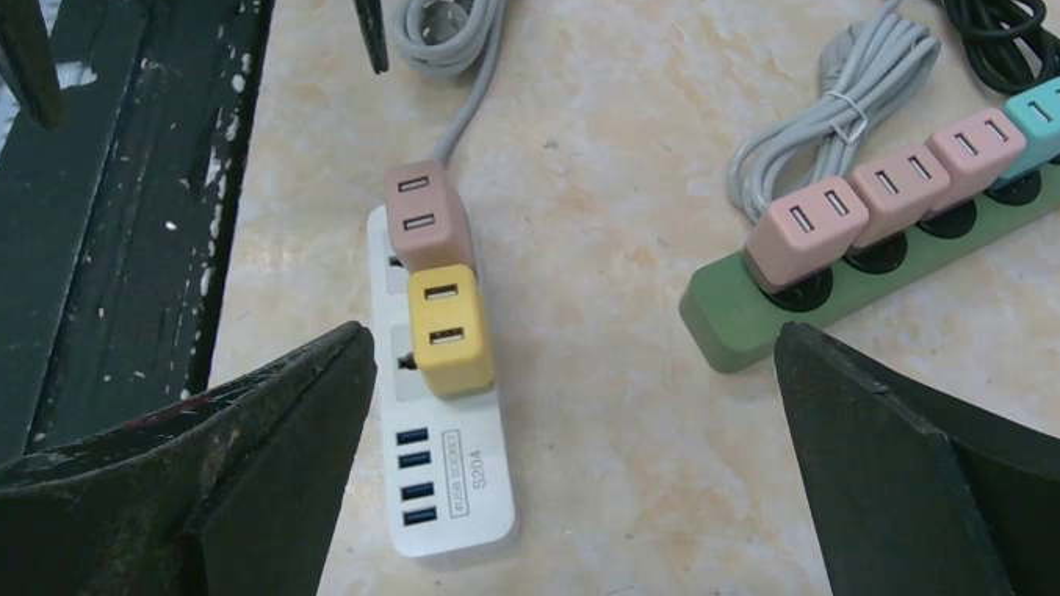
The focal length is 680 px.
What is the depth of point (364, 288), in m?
0.335
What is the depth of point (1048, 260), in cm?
36.1
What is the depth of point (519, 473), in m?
0.299
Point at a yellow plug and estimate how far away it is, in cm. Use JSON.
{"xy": [451, 348], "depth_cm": 24.5}
